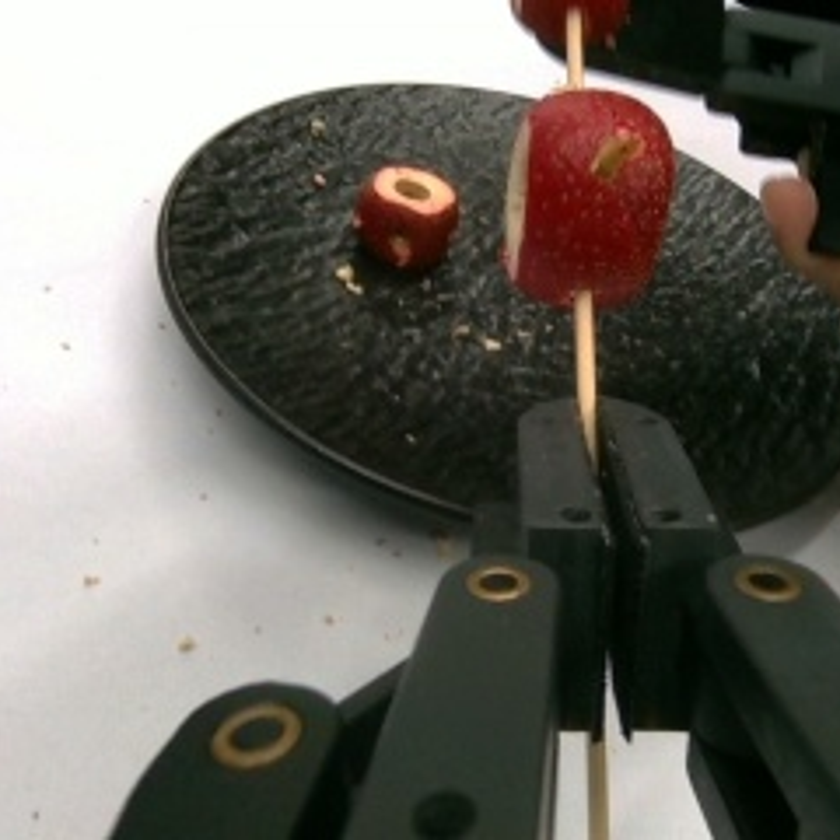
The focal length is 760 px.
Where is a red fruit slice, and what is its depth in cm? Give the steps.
Position in the image: (593, 173)
Edges: (575, 290), (603, 93)
Size in the image = √((603 - 575)² + (290 - 93)²) = 199 px
Physical size ≈ 2.2 cm
Distance from the camera = focal length × physical size / size in the image = 760 × 2.2 / 199 = 8.4 cm
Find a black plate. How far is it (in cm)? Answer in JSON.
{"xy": [397, 372], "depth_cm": 19.2}
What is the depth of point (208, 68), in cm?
30.3
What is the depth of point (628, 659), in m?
0.078
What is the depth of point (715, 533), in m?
0.074
